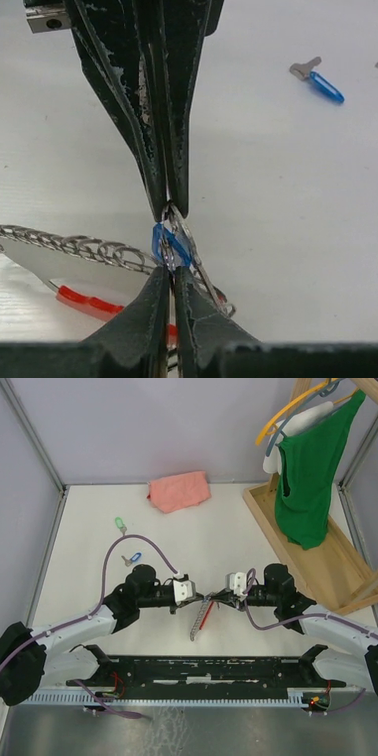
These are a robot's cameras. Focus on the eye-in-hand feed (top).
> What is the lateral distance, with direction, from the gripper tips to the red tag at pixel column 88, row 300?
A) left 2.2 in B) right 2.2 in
A
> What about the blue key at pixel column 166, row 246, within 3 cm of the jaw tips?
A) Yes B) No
A
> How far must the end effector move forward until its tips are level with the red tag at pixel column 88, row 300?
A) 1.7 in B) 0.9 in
A
